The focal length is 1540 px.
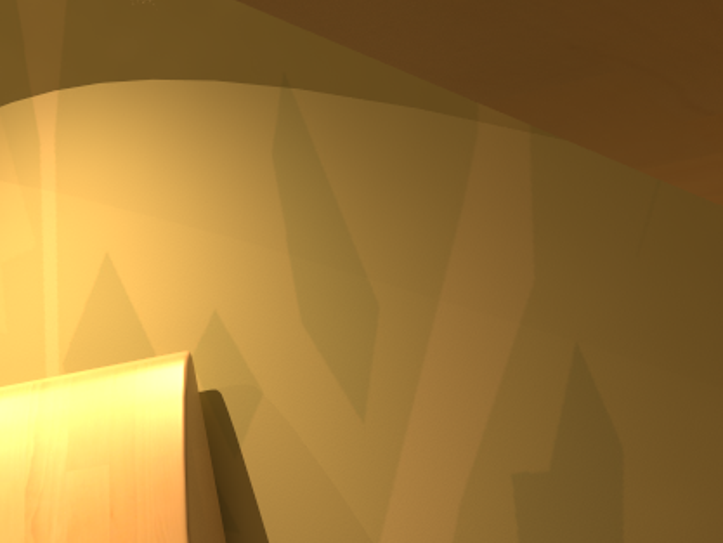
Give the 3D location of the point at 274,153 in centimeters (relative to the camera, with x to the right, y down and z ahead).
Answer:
(-14, -19, 242)

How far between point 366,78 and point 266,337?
433mm

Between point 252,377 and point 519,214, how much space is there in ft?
1.63

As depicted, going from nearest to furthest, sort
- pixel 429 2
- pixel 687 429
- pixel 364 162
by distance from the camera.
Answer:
pixel 429 2 < pixel 687 429 < pixel 364 162

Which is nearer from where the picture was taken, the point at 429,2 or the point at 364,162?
the point at 429,2

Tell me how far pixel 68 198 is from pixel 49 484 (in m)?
0.48

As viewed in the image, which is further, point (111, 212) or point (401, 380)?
point (111, 212)

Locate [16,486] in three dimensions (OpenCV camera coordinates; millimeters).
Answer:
(-549, 343, 2415)

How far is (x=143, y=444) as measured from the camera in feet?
7.75

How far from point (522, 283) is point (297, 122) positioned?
44 cm

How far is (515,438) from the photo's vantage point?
7.56 ft

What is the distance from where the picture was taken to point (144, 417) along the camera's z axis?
2379 mm

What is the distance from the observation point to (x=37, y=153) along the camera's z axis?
255cm

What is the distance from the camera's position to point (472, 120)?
2325 mm

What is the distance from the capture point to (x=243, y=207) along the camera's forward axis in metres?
2.44

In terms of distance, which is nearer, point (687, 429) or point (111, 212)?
point (687, 429)

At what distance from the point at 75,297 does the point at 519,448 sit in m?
0.78

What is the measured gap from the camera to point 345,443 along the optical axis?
94.0 inches

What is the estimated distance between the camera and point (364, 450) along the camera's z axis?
2379 mm

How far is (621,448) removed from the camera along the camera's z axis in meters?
2.26

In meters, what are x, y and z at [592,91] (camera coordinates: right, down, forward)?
(0.11, -0.09, 0.75)

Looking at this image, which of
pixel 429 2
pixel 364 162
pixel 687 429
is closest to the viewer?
pixel 429 2

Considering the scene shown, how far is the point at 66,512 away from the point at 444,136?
2.70 ft
